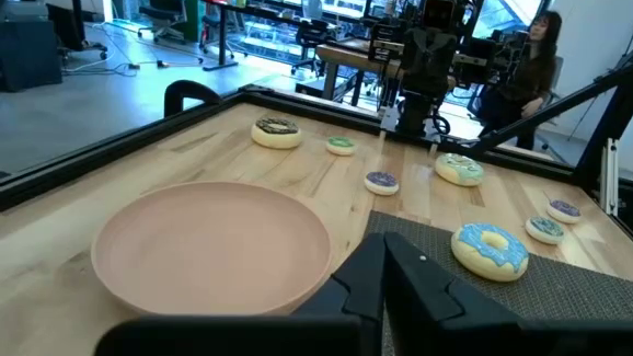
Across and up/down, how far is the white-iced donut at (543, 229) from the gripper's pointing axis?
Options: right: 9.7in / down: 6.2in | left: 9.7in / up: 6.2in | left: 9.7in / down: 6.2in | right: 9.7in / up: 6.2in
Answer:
right: 9.7in / down: 6.2in
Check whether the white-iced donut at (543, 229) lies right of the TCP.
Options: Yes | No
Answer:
Yes
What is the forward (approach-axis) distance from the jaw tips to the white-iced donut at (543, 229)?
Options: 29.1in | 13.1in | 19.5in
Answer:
13.1in
